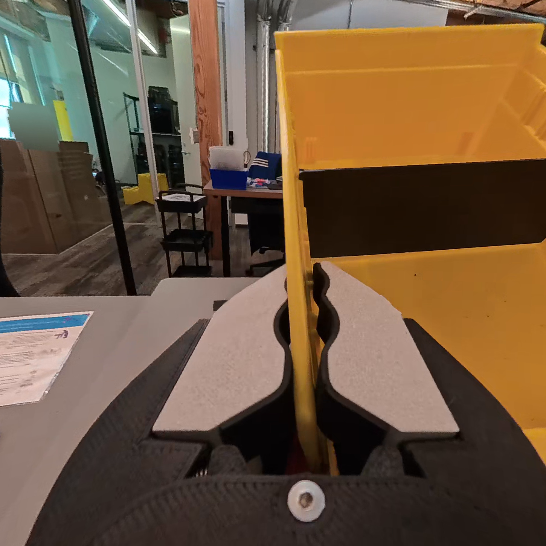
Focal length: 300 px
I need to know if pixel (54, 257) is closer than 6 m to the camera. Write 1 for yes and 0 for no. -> 1
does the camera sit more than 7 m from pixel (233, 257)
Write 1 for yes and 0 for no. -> 0
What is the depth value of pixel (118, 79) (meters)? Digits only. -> 4.19
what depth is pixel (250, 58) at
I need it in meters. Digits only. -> 4.12
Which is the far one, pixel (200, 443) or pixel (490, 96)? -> pixel (490, 96)
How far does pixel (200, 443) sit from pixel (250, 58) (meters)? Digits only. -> 4.91
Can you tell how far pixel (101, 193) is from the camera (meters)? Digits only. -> 4.09
